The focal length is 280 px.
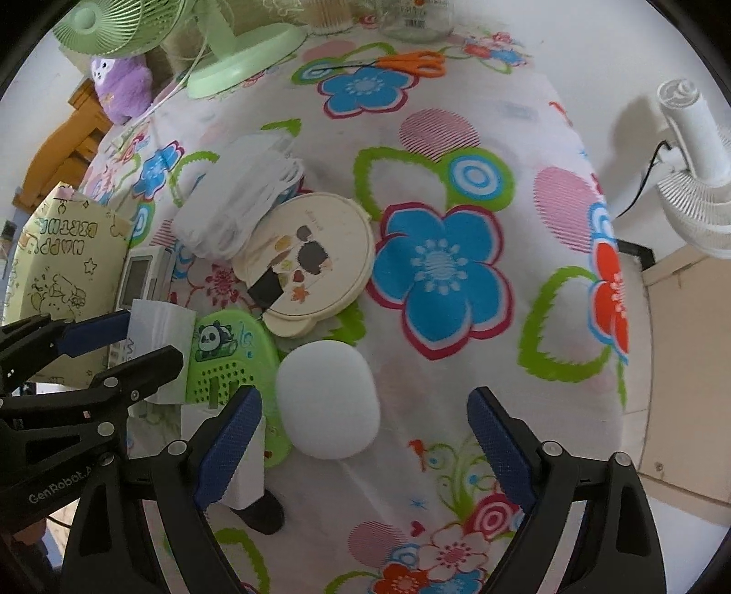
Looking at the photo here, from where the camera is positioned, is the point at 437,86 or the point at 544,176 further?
the point at 437,86

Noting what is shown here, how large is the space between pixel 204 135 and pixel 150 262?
5.65 inches

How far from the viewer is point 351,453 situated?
11.5 centimetres

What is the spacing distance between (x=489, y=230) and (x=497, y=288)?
0.03 m

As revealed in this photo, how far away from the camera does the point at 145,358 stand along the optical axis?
4.03 inches

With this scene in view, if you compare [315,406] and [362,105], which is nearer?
[315,406]

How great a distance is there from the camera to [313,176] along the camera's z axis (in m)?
0.16

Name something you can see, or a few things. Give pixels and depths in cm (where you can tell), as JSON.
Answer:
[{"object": "round cream lid", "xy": [315, 255], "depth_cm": 14.1}, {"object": "white fan", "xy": [694, 173]}]

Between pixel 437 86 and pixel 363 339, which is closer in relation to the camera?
pixel 363 339

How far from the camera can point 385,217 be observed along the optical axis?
0.15 meters

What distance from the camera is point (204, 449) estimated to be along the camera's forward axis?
0.222 feet

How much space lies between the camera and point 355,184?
156mm

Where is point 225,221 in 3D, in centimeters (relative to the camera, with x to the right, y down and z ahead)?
(-7.6, -5.0, 13.5)

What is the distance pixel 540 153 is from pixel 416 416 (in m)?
0.19

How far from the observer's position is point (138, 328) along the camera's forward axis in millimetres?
128

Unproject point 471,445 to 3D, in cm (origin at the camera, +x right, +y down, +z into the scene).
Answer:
(5.3, 6.5, 11.9)

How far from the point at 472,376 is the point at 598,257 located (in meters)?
0.11

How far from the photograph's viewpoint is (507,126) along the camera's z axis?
151 mm
